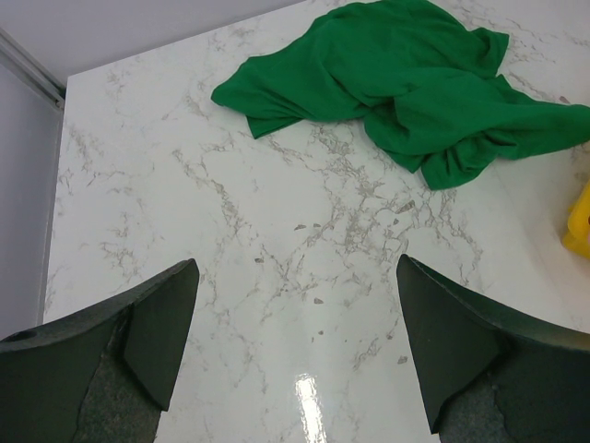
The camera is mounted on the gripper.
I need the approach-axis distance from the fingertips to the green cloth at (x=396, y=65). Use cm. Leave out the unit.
36

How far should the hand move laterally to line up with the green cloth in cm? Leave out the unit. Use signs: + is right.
+12

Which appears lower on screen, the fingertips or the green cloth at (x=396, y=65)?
the fingertips

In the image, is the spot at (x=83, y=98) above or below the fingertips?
above

